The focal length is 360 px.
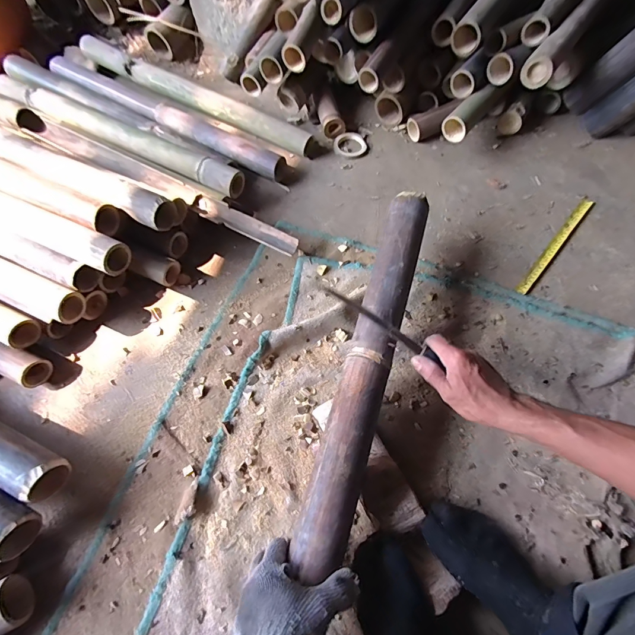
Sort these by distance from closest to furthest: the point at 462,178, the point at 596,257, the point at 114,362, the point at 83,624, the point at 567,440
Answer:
the point at 567,440, the point at 83,624, the point at 114,362, the point at 596,257, the point at 462,178

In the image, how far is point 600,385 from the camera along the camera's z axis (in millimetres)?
592

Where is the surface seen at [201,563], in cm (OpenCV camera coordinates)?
(-16.6, 35.2, 50.4)

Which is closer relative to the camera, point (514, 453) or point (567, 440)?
point (567, 440)

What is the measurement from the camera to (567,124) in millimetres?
860

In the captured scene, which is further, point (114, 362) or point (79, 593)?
point (114, 362)

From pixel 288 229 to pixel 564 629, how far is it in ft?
2.355

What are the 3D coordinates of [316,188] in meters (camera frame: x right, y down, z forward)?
(-0.002, -0.286, 0.817)

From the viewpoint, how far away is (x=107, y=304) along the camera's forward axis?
2.278 ft

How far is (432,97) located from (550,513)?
2.891 feet

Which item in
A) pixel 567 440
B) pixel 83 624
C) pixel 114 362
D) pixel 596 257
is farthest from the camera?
pixel 596 257

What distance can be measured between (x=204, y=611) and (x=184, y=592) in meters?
0.038

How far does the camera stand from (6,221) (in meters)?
0.645

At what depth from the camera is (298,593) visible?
37.8 centimetres

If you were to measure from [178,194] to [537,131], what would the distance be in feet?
2.681

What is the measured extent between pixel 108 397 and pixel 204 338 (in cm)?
18.6

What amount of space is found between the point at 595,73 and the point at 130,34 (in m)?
1.184

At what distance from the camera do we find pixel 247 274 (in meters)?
0.719

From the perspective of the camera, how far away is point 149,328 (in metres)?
0.674

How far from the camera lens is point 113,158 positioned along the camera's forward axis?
765 mm

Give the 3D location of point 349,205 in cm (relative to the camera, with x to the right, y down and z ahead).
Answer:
(7.0, -24.6, 80.1)

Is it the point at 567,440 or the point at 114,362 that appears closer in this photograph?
the point at 567,440

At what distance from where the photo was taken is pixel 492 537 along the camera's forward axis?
0.482 meters
